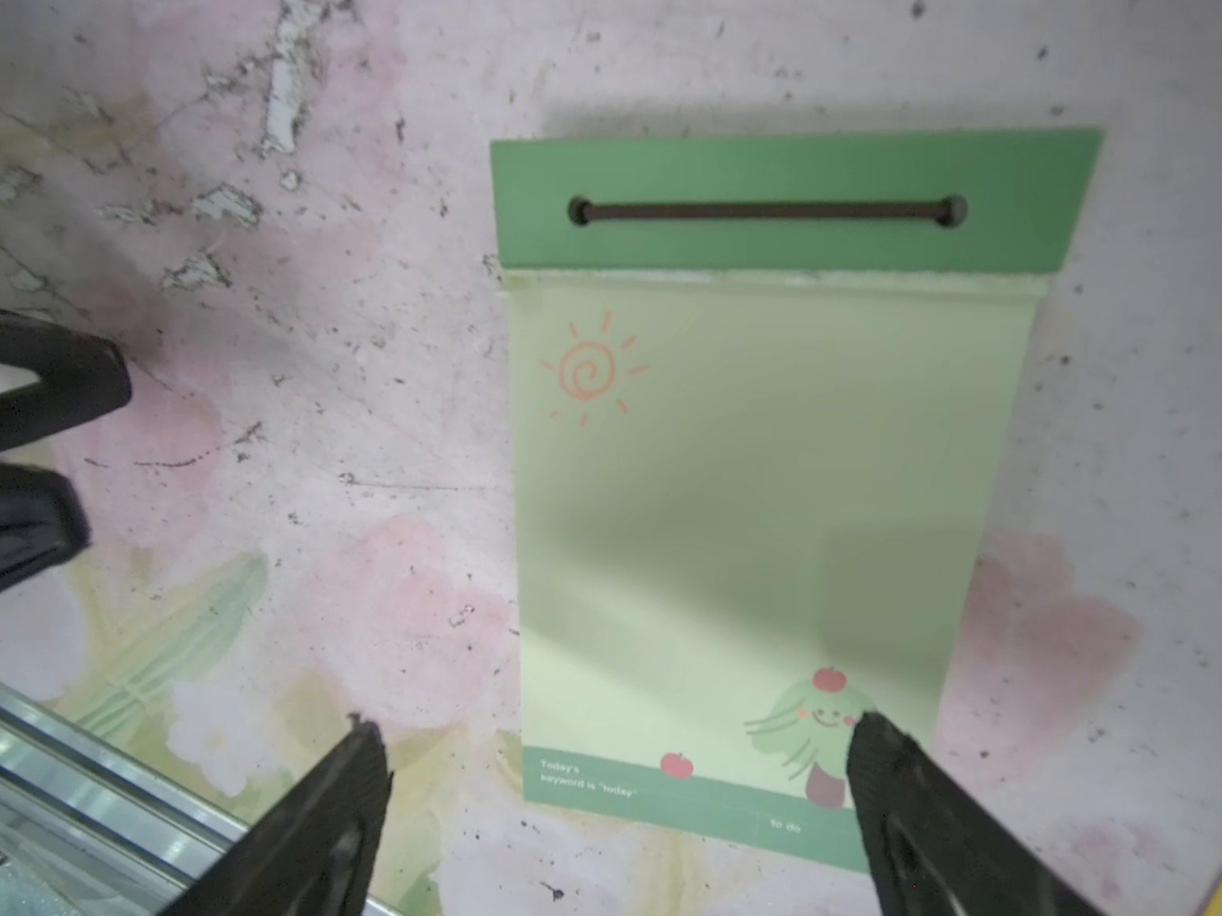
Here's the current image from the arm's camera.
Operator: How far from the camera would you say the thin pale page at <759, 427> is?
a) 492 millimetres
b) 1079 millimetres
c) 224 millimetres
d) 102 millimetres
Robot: d) 102 millimetres
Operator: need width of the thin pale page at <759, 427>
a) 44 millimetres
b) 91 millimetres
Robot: b) 91 millimetres
